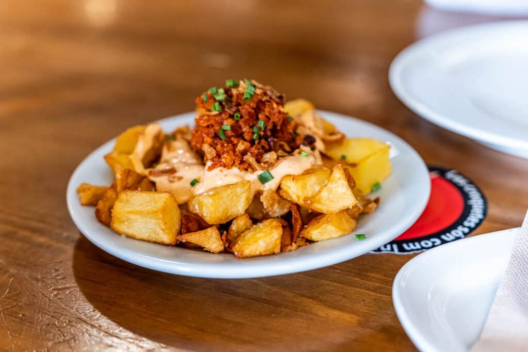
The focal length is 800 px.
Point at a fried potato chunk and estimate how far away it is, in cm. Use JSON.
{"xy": [147, 216], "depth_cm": 43.7}
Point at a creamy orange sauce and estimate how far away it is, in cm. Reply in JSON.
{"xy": [217, 176], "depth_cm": 46.5}
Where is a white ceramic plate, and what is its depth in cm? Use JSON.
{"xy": [309, 257], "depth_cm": 41.6}
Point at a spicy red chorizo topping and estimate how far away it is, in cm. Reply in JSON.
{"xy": [242, 125], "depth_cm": 48.8}
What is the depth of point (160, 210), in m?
0.436
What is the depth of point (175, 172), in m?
0.487
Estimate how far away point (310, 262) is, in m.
0.413
